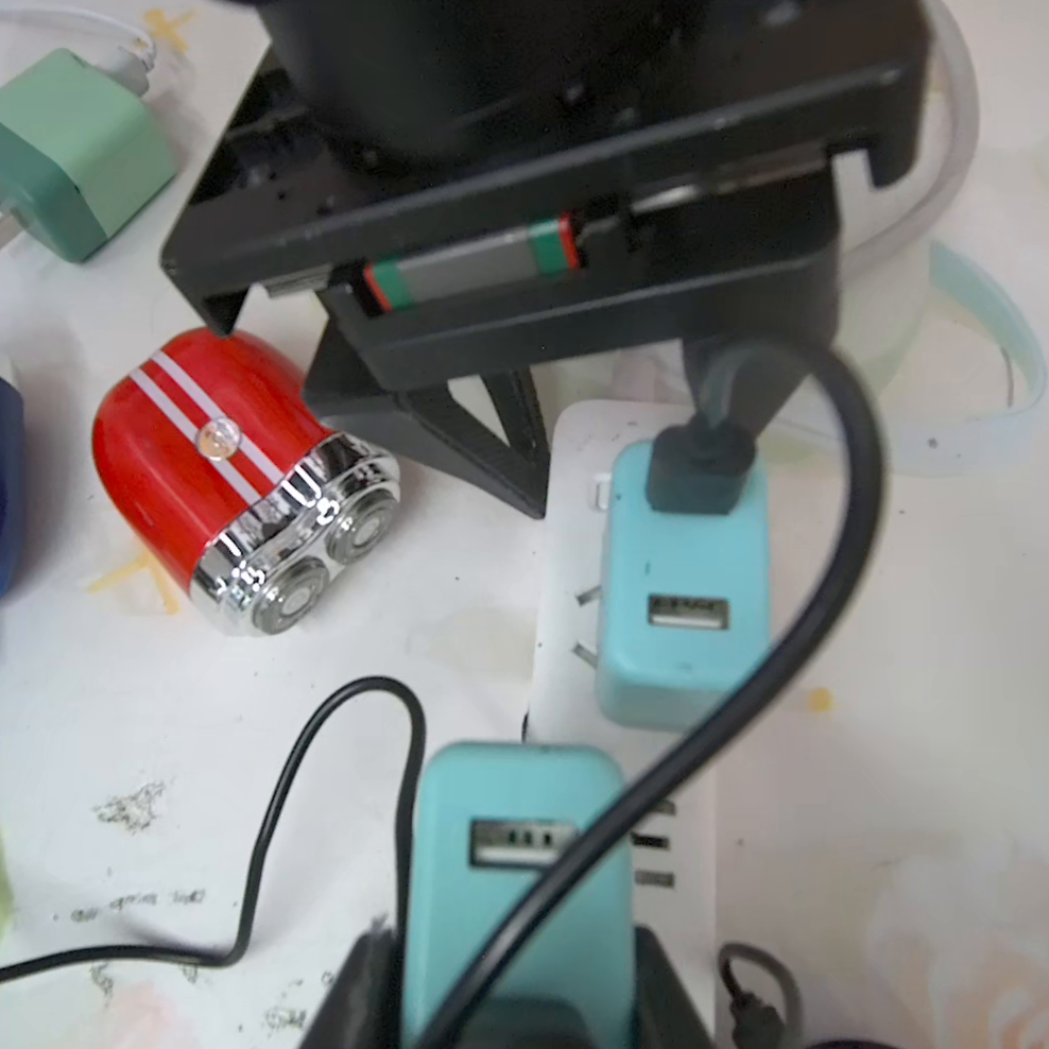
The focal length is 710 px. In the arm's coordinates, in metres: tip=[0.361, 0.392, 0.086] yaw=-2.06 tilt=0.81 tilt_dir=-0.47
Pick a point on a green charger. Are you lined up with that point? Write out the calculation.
Green charger: pixel (65, 158)
Spot straight below the gripper: (507, 961)
Offset right in the picture ≈ -0.129 m
Offset up in the picture ≈ 0.182 m
Picture right, in the arm's axes = (cos(yaw), sin(yaw)) = (cos(-2.06), sin(-2.06)) = (-0.470, -0.883)
Picture up, in the arm's axes = (-sin(yaw), cos(yaw)) = (0.883, -0.470)
Move = offset right * picture right + offset up * picture up = -0.129 * (-0.470, -0.883) + 0.182 * (0.883, -0.470) = (0.221, 0.028) m
Target = tip + move = (0.361, 0.392) + (0.221, 0.028) = (0.582, 0.420) m
Distance to move = sqrt(0.221^2 + 0.028^2) = 0.223 m
Lined up (within 0.02 m)? 0.223 >= 0.02, so no
